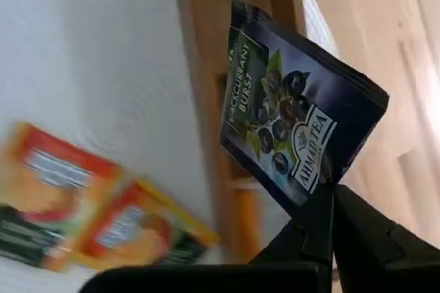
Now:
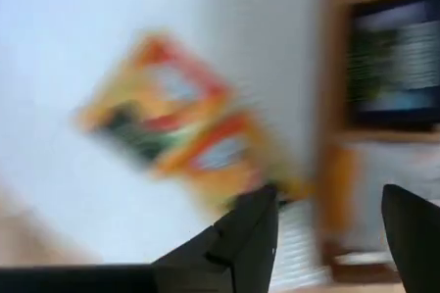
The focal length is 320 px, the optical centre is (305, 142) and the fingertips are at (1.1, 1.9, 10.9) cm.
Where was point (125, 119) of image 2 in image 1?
[0, 221]
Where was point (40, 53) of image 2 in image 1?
out of view
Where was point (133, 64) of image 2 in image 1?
out of view
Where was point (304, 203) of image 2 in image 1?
[216, 250]
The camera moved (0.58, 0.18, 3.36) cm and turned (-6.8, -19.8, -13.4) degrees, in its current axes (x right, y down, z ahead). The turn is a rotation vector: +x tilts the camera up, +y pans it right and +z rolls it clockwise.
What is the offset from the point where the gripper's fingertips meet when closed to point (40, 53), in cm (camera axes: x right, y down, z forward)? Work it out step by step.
Match in image 1: out of view, so can't triangulate
Estimated depth ≈ 19.5 cm
Right of the camera ≈ -16.4 cm
Down from the camera ≈ -5.5 cm
Offset = (right, down, depth) − fingertips = (-16.4, -5.5, 19.5) − (1.1, 1.9, 10.9) = (-17.5, -7.4, 8.6) cm
Between the fingers? no
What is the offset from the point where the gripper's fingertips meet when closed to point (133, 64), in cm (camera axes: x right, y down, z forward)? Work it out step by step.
Match in image 1: out of view, so can't triangulate
Estimated depth ≈ 20.0 cm
Right of the camera ≈ -10.9 cm
Down from the camera ≈ -5.0 cm
Offset = (right, down, depth) − fingertips = (-10.9, -5.0, 20.0) − (1.1, 1.9, 10.9) = (-12.0, -6.9, 9.1) cm
Between the fingers? no
